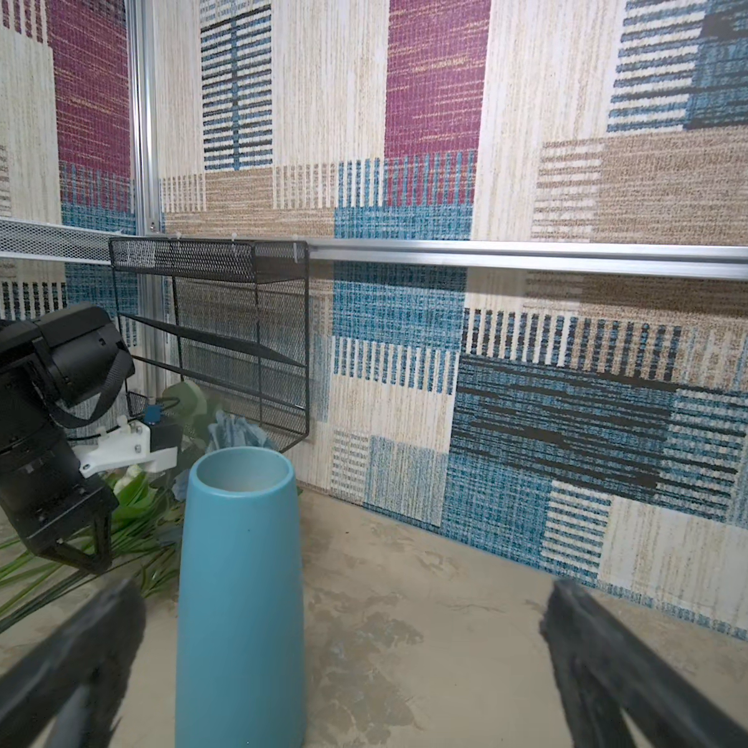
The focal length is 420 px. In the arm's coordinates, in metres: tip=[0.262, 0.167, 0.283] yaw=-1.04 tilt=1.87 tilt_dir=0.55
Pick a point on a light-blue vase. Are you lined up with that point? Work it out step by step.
Light-blue vase: at (239, 656)
Where the gripper would land if it went straight down: below the image
Gap right in the image: about -0.057 m
Gap up in the image: about 0.153 m
Image right, in the arm's axes = (cos(yaw), sin(yaw)) = (cos(-1.04), sin(-1.04)) = (0.506, -0.862)
Image up, in the arm's axes = (-sin(yaw), cos(yaw)) = (0.862, 0.506)
Move = gap right * image right + gap up * image up = -0.057 * (0.506, -0.862) + 0.153 * (0.862, 0.506) = (0.103, 0.127) m
Target = tip + move = (0.262, 0.167) + (0.103, 0.127) = (0.365, 0.294) m
Length of the move = sqrt(0.103^2 + 0.127^2) = 0.164 m
Lined up (within 0.02 m)? 0.164 >= 0.02, so no
